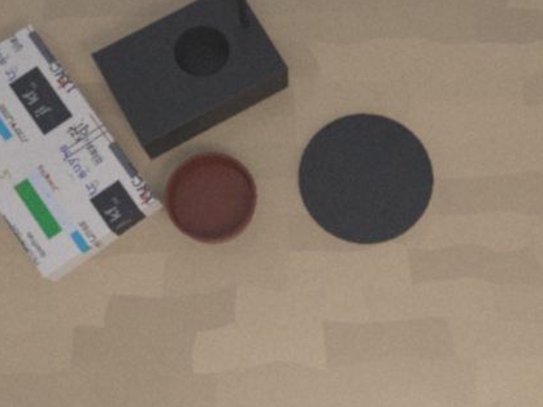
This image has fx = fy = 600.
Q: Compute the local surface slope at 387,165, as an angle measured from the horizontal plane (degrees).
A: 0
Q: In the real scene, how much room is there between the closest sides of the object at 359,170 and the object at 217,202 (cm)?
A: 3
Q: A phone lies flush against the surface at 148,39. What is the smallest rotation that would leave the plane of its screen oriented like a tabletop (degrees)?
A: 0
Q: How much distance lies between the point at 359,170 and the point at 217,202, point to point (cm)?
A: 10
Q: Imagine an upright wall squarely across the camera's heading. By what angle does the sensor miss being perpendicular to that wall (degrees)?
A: 16
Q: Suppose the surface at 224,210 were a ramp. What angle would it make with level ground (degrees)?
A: 0
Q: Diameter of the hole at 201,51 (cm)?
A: 4
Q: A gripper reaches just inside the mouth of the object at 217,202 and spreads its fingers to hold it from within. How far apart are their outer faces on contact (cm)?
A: 5
